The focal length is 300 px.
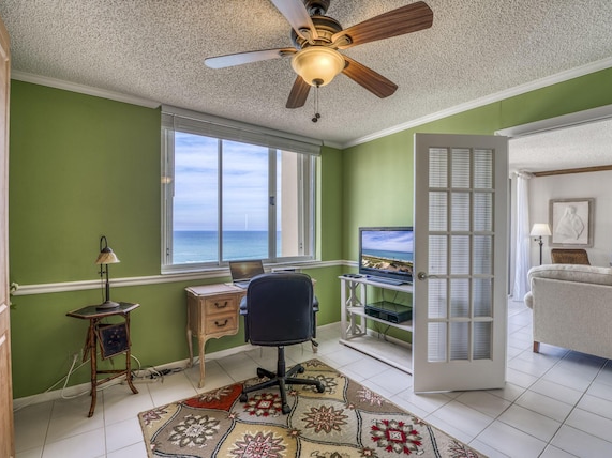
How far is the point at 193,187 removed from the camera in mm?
3142

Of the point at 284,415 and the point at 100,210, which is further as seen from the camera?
the point at 100,210

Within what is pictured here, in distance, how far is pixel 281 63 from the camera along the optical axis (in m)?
2.14

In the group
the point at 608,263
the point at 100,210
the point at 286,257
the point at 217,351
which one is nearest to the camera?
the point at 100,210

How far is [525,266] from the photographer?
17.8 feet

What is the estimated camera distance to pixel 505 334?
2.40m

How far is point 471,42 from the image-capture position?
73.6 inches

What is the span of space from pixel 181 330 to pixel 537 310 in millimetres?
3568

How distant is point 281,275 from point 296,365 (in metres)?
1.01

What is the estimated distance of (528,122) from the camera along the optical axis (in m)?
2.41

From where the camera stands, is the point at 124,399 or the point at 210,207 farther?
the point at 210,207

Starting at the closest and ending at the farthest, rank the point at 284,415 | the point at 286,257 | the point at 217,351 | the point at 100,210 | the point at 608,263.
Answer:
the point at 284,415 → the point at 100,210 → the point at 217,351 → the point at 286,257 → the point at 608,263

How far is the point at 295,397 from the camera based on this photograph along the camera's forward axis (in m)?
2.36

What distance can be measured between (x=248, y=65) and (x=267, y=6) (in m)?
0.63

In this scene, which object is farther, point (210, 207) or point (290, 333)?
point (210, 207)

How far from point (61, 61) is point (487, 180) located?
3278mm

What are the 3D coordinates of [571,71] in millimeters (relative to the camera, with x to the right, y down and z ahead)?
(1952, -1159, 2180)

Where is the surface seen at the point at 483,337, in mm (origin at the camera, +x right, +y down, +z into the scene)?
(1458, 890, 2447)

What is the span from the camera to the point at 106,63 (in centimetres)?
218

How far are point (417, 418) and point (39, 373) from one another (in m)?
2.84

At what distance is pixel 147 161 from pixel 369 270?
2538mm

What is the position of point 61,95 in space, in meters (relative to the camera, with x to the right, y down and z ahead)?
(-1.95, -1.07, 2.48)

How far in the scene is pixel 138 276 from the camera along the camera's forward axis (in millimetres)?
2776
